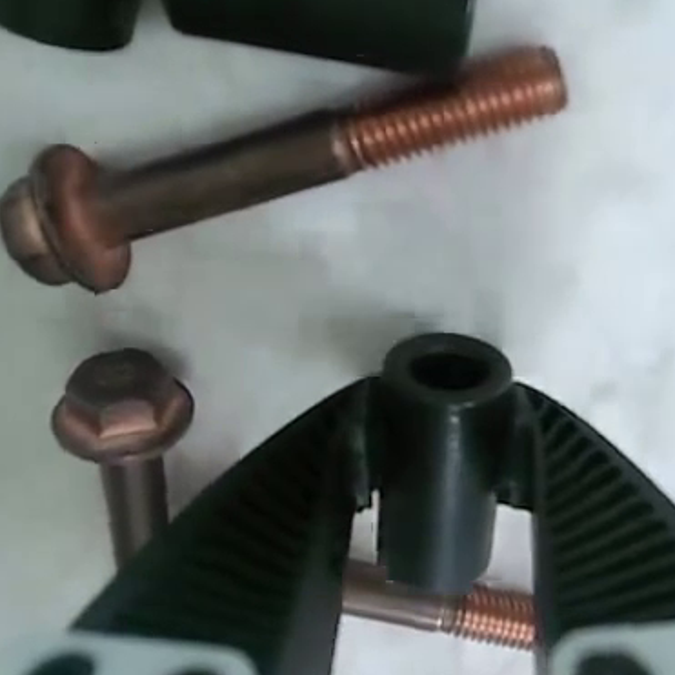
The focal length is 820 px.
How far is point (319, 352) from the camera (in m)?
0.131
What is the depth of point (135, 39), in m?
0.112
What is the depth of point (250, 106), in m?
0.113
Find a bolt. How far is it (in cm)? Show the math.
Position in the image: (282, 162)
Edges: (3, 235), (550, 116)
Size in pixels = √((550 - 3)² + (235 - 116)²) = 560 px
Actual size ≈ 7.8 cm
Distance from the camera = focal length × actual size / size in pixels = 820 × 7.8 / 560 = 11.4 cm
